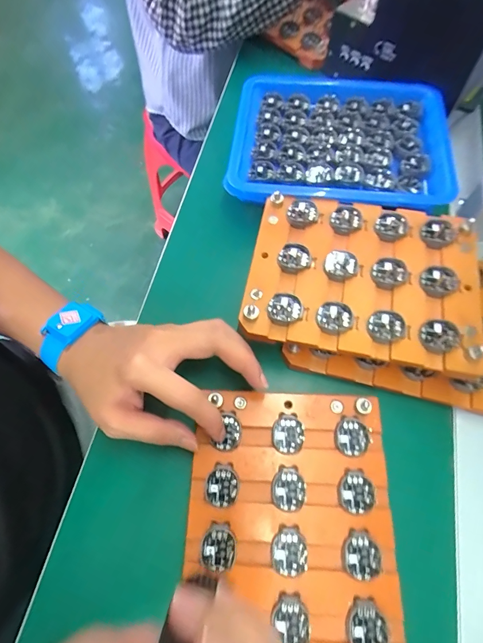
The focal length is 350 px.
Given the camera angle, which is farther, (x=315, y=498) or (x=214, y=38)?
(x=214, y=38)

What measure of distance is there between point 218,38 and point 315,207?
358mm

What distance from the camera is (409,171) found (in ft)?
1.170

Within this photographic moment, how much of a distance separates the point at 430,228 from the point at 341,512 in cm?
24.7

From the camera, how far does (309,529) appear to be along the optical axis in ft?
0.837

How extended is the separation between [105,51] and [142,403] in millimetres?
2730

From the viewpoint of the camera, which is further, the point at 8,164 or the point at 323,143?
the point at 8,164

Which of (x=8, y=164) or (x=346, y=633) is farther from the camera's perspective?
(x=8, y=164)

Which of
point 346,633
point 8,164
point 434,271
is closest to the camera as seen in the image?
point 346,633

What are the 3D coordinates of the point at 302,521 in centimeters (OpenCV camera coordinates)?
(4.4, 14.5, 25.7)

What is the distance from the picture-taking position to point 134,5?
0.660 meters

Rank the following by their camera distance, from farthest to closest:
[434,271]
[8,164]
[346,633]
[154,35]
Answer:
[8,164], [154,35], [434,271], [346,633]

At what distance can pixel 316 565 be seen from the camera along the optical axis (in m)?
0.246

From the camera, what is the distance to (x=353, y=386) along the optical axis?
0.306 m

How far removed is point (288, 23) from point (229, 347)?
1.885 ft

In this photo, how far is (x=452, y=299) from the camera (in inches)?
11.29

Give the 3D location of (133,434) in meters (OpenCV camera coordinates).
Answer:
(-0.080, 0.084, 0.264)

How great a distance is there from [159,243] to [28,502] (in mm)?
1179

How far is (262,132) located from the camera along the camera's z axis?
1.294ft

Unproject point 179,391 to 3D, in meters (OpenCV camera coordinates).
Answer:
(-0.044, 0.049, 0.250)

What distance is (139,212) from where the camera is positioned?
57.01 inches

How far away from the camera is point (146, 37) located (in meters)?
0.684

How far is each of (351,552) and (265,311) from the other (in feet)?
0.597
